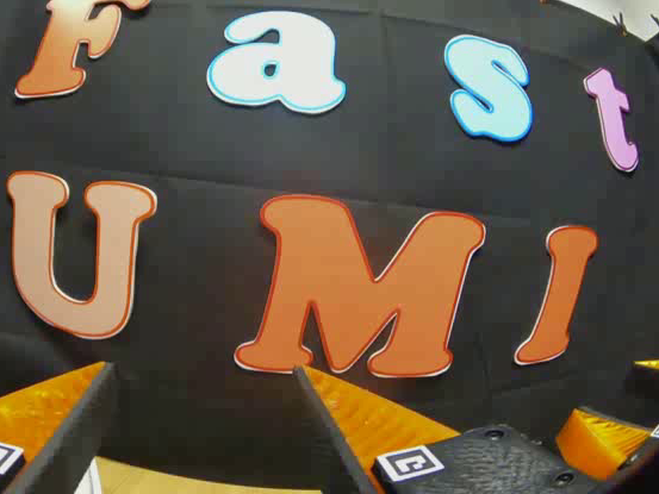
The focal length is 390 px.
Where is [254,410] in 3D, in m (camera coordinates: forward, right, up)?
(0.597, -0.104, -0.322)

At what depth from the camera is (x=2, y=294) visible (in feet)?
1.739

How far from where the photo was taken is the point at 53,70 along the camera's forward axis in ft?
1.781

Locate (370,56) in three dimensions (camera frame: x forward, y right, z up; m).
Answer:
(0.618, 0.097, 0.381)

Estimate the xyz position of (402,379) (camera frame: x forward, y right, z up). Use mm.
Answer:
(617, 138, -256)

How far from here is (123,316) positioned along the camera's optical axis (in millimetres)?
551

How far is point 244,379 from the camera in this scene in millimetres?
585

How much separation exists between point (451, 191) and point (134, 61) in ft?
2.105

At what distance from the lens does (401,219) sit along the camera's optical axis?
598mm

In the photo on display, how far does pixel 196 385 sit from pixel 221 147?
0.456 m

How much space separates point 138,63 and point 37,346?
670mm

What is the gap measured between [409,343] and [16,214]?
2.456ft

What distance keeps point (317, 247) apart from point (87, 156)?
0.438m

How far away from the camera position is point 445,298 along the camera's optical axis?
60.5cm

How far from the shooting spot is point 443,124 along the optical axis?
2.049 feet

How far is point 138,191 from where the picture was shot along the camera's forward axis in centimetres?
53.8

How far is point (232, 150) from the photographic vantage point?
575 mm

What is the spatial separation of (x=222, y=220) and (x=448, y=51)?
562 mm
